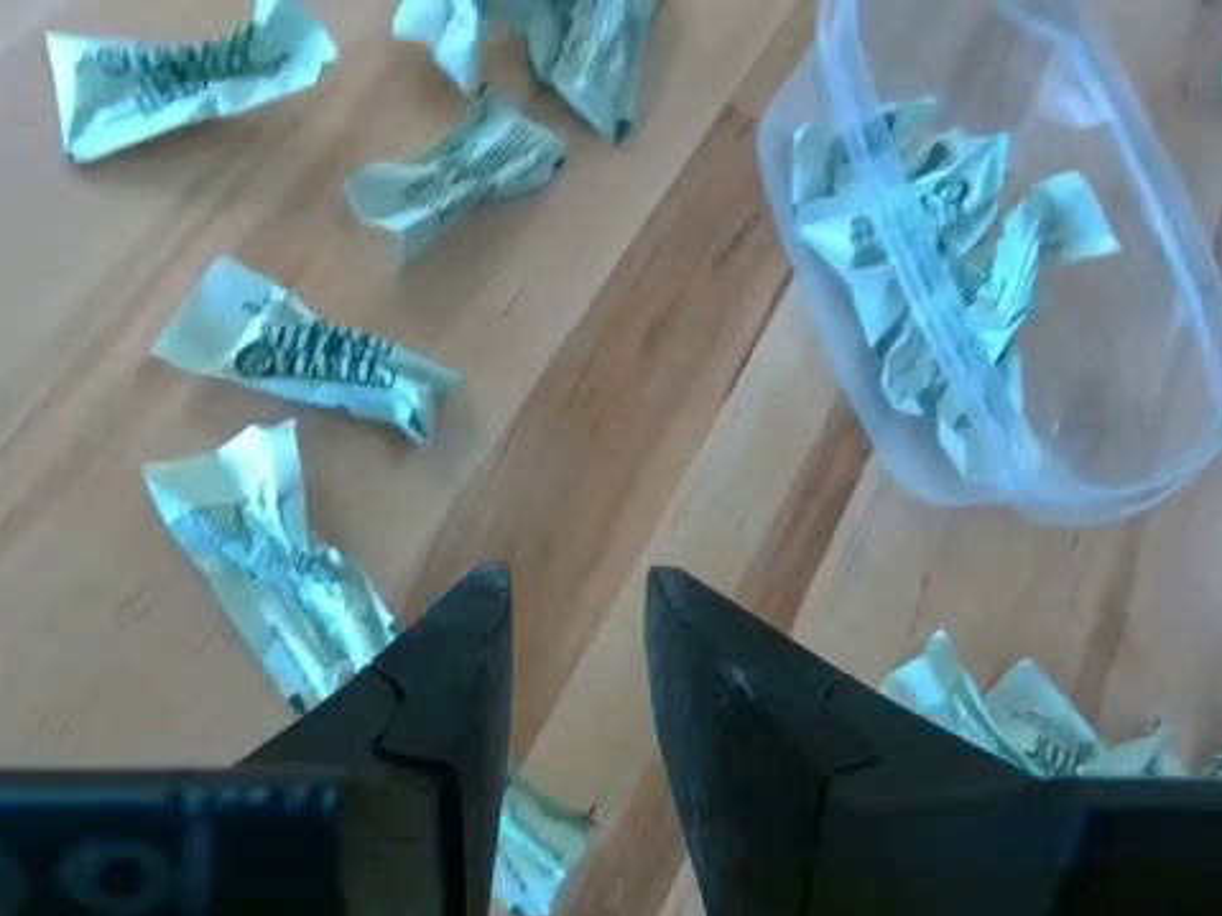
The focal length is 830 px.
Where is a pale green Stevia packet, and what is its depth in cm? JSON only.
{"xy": [493, 162], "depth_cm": 20.0}
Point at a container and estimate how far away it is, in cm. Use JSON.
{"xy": [1128, 417], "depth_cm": 26.6}
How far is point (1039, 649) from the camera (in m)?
0.231
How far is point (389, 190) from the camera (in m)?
0.183
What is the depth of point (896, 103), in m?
0.239
